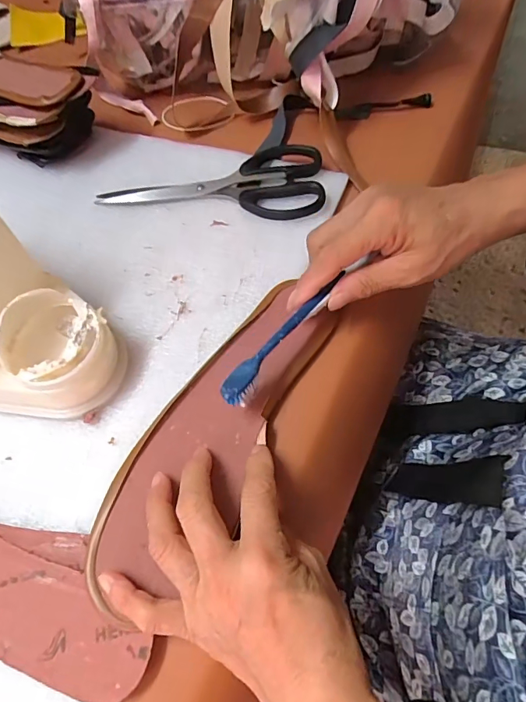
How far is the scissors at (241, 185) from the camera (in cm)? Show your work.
Edge pixels: (95, 198), (318, 173)
True size across the view ≈ 19.9 cm
Size in pixels = sqrt((318 - 95)^2 + (198 - 173)^2) = 224 px
Focal length ≈ 450 px
Depth = focal length * true size / size in pixels = 450 * 19.9 / 224 = 40.0 cm
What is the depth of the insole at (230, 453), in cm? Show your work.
Edge pixels: (328, 312), (96, 608)
True size across the view ≈ 23.9 cm
Size in pixels = sqrt((328 - 96)^2 + (608 - 312)^2) = 376 px
Depth = focal length * true size / size in pixels = 450 * 23.9 / 376 = 28.6 cm
